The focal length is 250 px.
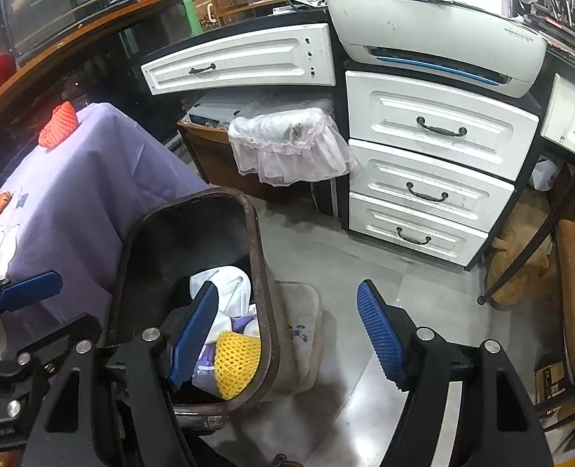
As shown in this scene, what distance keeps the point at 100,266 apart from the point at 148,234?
11.9cm

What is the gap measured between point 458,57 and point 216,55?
1.902ft

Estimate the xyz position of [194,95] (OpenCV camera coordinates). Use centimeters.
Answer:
(-41.2, -59.8, 92.8)

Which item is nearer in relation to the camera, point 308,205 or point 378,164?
point 378,164

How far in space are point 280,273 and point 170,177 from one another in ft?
1.776

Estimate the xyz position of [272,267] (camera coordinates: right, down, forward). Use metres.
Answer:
(-0.051, 0.118, 0.881)

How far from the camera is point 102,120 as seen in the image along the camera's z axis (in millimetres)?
254

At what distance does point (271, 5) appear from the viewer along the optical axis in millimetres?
496

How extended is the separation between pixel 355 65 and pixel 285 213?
2.202ft

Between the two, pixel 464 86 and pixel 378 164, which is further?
pixel 378 164

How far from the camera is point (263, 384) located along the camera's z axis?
0.618 feet

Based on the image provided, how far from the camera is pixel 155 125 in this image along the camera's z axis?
1469 millimetres

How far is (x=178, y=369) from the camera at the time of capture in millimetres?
65

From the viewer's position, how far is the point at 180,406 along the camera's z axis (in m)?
0.180

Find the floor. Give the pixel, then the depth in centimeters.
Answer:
[348,265], 82.5 centimeters

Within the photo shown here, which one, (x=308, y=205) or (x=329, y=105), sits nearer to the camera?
(x=329, y=105)

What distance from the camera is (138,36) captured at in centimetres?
94.2

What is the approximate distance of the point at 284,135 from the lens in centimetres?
60.5
